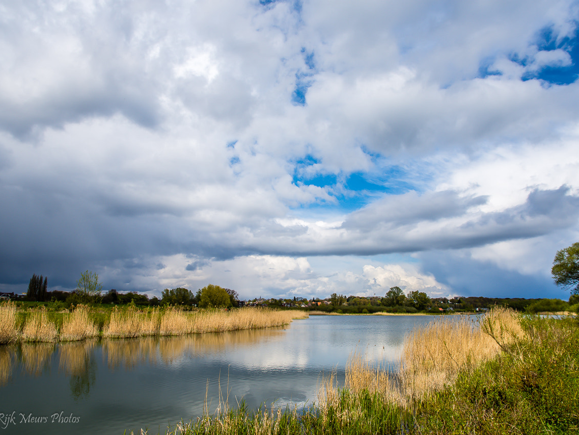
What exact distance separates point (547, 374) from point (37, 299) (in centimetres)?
6774

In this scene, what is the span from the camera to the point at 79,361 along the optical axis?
12745mm

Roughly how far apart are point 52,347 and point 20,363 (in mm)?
3832

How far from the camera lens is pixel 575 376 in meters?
5.72

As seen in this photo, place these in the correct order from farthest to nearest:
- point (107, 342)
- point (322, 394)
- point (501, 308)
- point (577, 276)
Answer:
point (577, 276)
point (107, 342)
point (501, 308)
point (322, 394)

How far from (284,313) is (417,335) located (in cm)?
3011

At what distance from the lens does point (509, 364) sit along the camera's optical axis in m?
6.62

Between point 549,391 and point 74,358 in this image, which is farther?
point 74,358

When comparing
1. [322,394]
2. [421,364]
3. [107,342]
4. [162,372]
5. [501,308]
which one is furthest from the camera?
[107,342]

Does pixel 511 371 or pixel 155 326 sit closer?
pixel 511 371

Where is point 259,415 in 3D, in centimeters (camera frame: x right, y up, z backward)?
(-57, -385, -650)

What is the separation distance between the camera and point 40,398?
8.57 m

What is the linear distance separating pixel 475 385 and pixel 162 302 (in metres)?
73.0

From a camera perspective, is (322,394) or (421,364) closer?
(322,394)

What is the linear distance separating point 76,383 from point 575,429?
1163 centimetres

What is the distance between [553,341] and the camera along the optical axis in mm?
8632

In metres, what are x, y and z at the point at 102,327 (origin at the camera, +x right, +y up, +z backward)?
(-11.41, -6.73, -20.74)

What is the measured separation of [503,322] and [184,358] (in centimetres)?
1272

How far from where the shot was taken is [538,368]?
5480 mm

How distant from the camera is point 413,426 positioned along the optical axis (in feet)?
19.9

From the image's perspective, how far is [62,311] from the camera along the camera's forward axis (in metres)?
24.0

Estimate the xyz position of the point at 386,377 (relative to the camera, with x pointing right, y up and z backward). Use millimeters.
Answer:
(2222, -3649, -7552)

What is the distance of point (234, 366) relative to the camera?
1276cm
